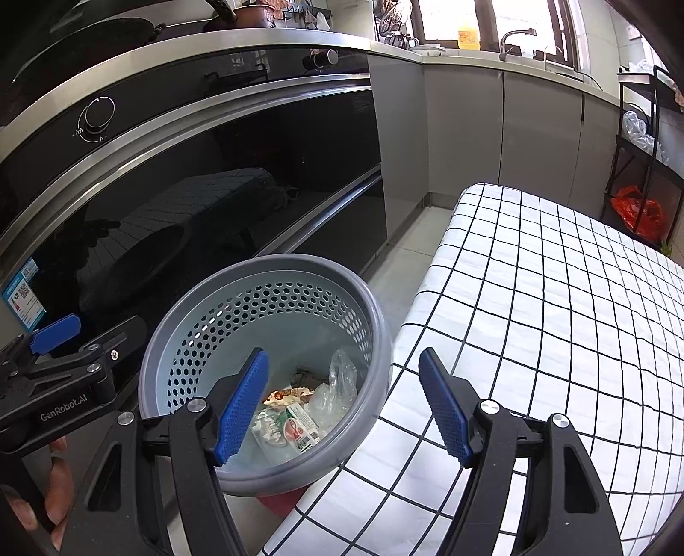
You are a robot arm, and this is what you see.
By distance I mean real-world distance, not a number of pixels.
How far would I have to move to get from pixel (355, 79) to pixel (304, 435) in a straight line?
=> 78.5 cm or so.
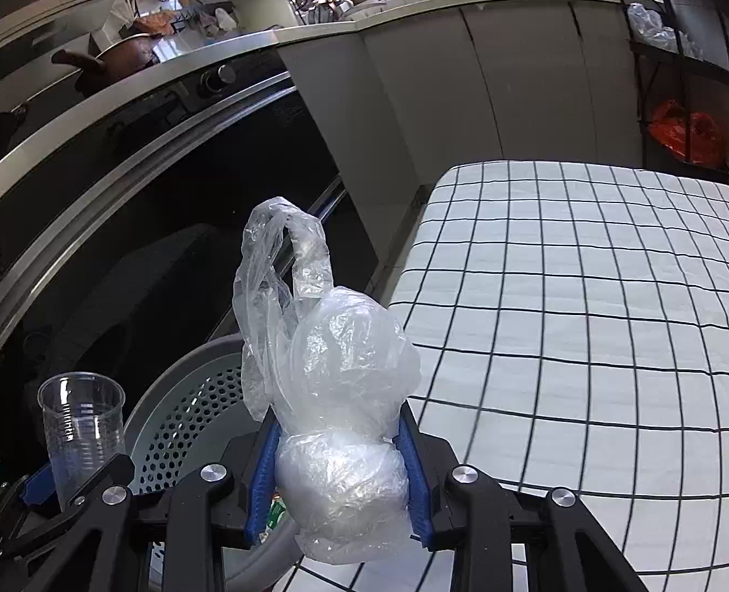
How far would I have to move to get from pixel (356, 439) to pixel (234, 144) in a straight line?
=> 57.0 cm or so.
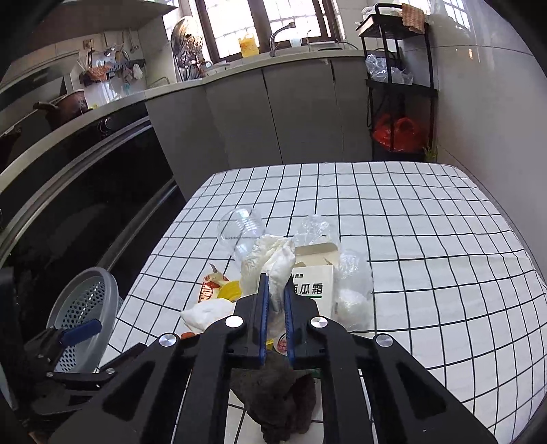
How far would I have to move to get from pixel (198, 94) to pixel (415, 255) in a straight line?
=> 120.2 cm or so.
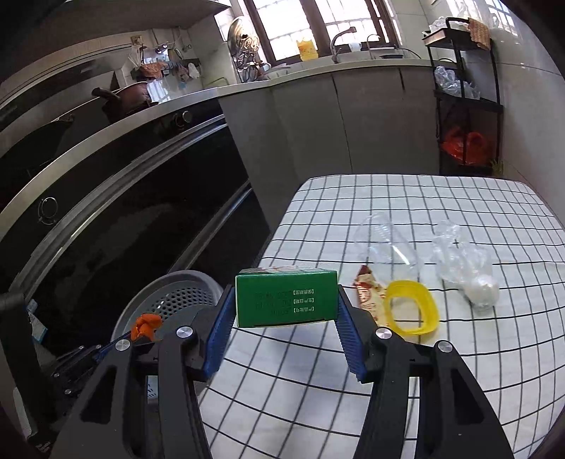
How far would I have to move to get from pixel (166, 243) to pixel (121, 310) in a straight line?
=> 22.3 cm or so.
